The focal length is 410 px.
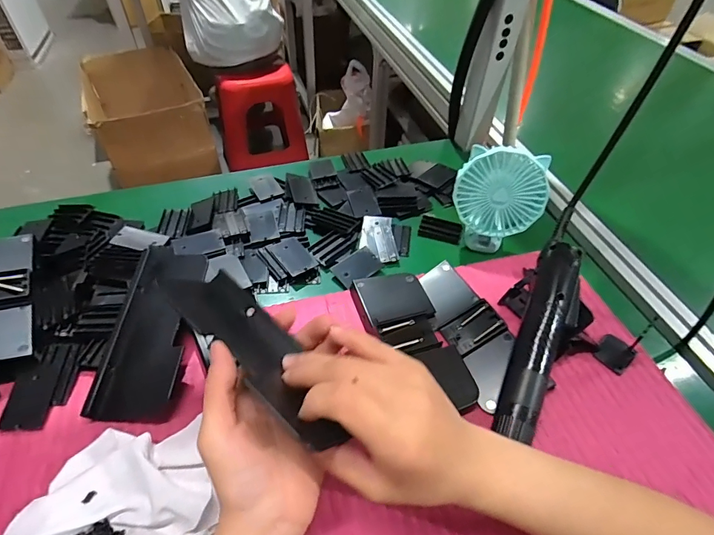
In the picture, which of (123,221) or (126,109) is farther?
(126,109)

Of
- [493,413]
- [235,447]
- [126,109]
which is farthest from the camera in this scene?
[126,109]

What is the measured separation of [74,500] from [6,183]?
2.02 m

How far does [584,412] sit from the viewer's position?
378 mm

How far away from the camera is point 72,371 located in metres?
0.38

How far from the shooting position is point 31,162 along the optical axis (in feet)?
5.98

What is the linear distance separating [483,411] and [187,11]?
5.284ft

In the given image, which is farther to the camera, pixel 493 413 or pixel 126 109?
pixel 126 109

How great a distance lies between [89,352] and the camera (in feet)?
1.29

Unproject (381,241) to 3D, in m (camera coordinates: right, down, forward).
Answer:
(0.031, -0.032, 0.509)

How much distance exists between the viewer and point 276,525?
236 mm

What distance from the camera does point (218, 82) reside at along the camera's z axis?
1.57 m

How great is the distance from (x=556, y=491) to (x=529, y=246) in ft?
1.08

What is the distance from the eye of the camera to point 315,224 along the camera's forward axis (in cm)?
53.6

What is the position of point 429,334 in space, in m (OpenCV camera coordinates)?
(0.072, 0.067, 0.409)

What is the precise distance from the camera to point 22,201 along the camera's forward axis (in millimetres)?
1764

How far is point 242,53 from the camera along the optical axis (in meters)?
1.47

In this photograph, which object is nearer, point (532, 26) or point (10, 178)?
point (532, 26)

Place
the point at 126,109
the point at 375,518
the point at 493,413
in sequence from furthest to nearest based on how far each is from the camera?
the point at 126,109
the point at 493,413
the point at 375,518

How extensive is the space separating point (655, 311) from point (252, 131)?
1930 millimetres

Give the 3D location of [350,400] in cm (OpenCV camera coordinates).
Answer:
(-0.3, 7.0, 21.8)

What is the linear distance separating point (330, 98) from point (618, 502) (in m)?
2.06

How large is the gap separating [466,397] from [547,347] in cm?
8.4
